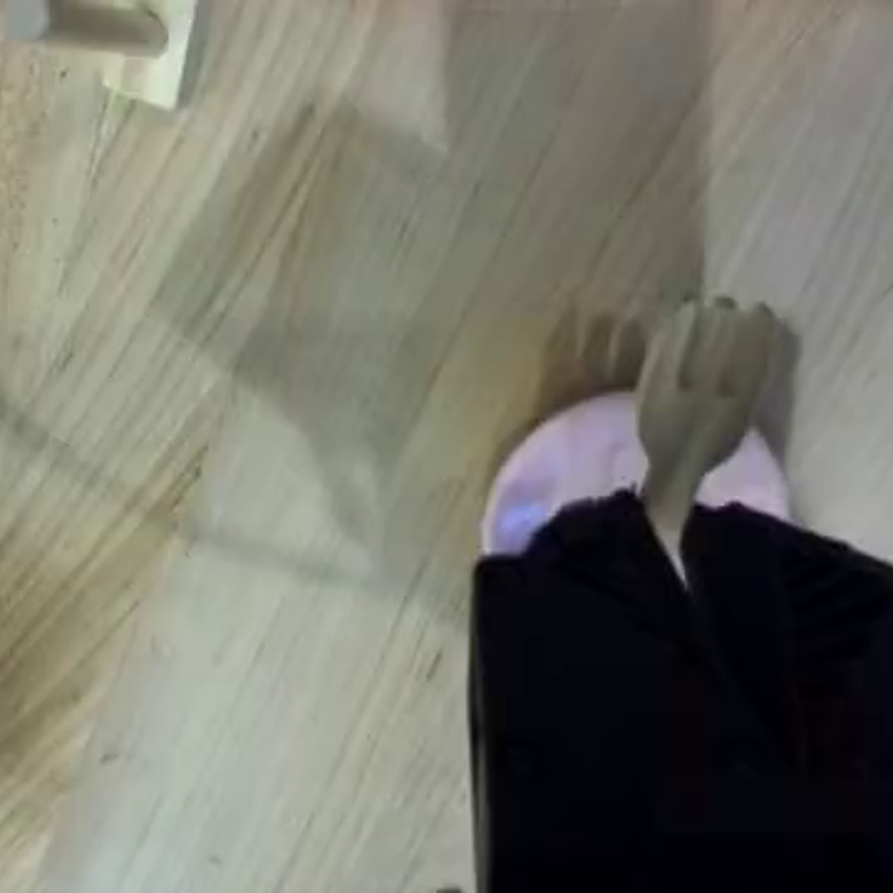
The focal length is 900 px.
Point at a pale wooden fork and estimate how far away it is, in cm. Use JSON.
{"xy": [710, 346], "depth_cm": 19.7}
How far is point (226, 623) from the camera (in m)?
0.254
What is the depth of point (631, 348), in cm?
22.6
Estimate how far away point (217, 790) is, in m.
0.278
